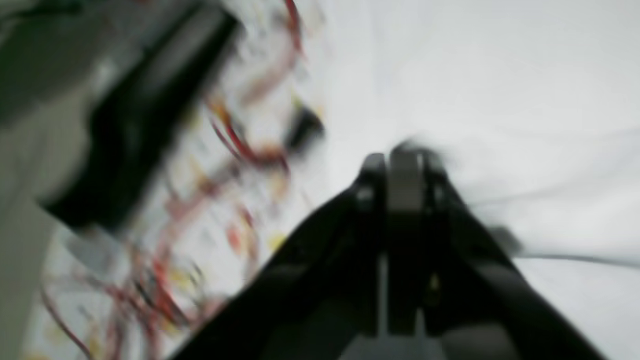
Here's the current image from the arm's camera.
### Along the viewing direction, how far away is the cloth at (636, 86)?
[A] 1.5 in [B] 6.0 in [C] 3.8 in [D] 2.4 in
B

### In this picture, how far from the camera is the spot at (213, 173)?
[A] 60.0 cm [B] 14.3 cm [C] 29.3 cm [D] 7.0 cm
C

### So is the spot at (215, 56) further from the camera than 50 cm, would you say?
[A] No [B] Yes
A

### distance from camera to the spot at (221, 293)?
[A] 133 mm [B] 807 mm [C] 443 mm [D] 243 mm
D

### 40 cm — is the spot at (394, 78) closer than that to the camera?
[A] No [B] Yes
B

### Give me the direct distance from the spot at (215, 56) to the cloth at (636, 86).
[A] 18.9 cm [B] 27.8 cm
B

